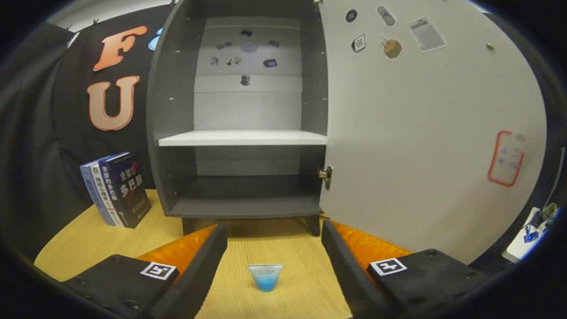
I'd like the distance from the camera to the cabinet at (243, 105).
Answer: 26.2 inches
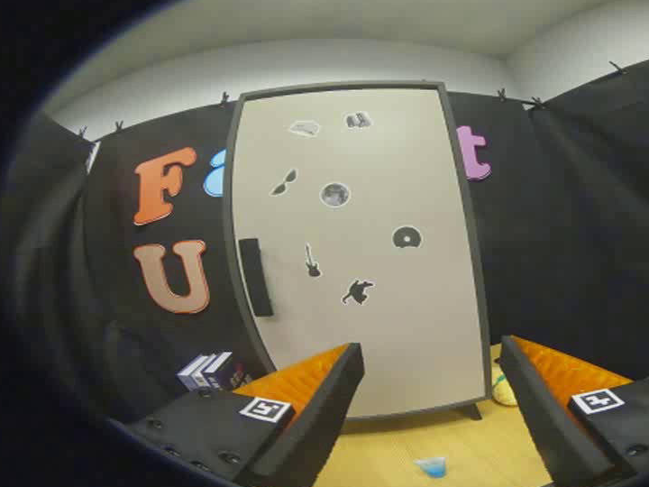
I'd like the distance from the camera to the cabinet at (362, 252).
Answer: 17.4 inches
